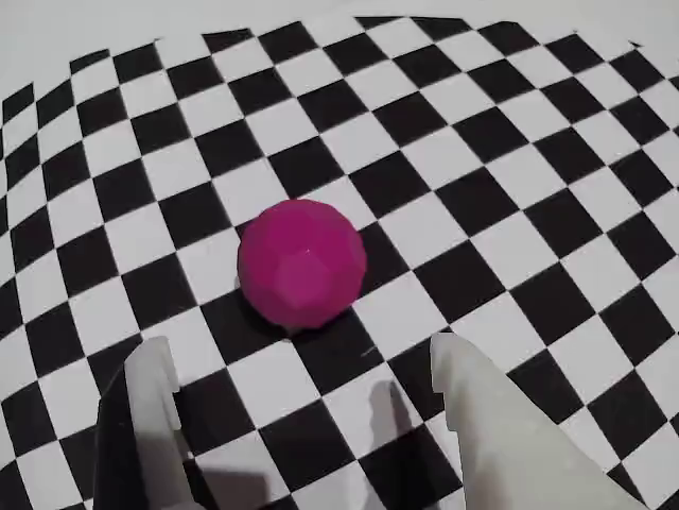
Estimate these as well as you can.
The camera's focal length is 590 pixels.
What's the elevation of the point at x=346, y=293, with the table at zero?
About 1.8 cm.

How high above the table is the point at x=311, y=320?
About 1.6 cm.

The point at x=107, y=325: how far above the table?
About 0.0 cm.

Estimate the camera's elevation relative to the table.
About 15.0 cm.

